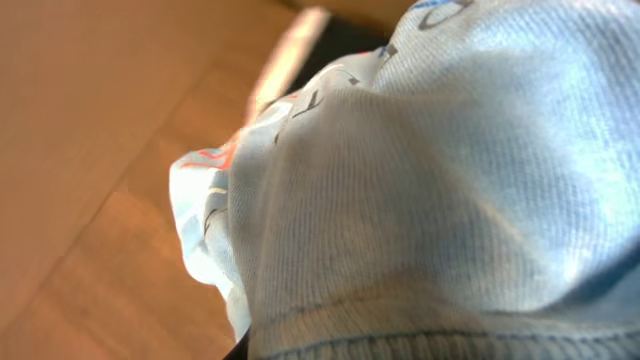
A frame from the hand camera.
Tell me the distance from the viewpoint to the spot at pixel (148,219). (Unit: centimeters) Looks like 46.0 cm.
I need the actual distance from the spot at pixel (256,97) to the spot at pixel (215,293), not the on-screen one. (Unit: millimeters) Best guess: 258 mm.
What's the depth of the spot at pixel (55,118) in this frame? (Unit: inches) That's 14.6 in.
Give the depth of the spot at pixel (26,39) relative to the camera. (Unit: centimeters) Approximately 31.4 cm.
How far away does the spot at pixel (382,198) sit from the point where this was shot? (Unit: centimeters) It's about 8.0 cm away.
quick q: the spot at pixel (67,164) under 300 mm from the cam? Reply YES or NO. NO
